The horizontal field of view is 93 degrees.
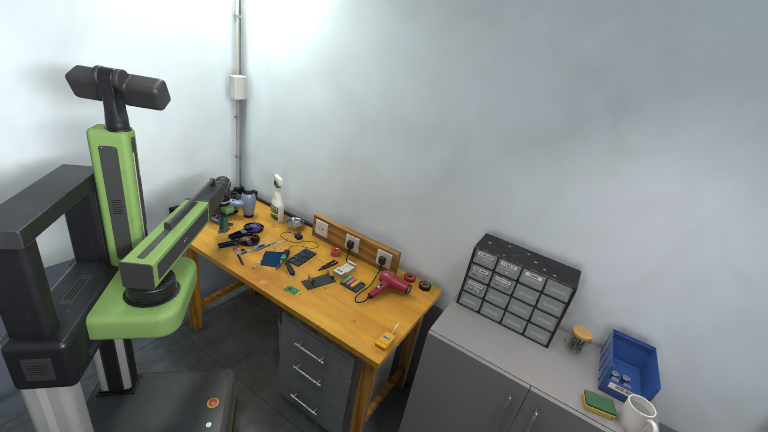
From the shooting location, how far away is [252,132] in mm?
2247

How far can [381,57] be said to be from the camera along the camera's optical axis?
1.652 metres

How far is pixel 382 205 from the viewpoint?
74.50 inches

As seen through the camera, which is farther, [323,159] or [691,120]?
[323,159]

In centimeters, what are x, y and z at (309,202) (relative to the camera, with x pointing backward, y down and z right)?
(-216.6, -8.0, -44.2)

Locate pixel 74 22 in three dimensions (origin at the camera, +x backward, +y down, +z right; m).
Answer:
(-1.443, -0.764, -1.222)

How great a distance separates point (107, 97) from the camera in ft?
3.434

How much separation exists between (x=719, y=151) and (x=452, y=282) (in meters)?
1.108

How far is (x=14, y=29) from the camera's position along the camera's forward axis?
51.67 inches

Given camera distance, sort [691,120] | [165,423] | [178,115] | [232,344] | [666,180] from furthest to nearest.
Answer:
[232,344] → [178,115] → [165,423] → [666,180] → [691,120]

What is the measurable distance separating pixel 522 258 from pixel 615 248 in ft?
1.096

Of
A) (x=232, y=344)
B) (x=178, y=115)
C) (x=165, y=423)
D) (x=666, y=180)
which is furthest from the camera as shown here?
(x=232, y=344)

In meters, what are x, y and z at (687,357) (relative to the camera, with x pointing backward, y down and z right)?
(-1.361, 0.527, 1.131)

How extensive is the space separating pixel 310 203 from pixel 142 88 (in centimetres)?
117.3

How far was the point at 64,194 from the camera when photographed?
100.5 centimetres

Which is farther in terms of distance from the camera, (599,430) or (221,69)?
(221,69)

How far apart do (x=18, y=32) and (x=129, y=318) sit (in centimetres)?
114.5

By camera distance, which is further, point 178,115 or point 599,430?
point 178,115

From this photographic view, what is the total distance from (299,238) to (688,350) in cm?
176.0

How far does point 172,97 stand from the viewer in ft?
6.127

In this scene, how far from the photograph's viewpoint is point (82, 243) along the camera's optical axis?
1.229 m

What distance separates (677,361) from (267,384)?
1.891m

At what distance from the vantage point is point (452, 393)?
145.7 centimetres
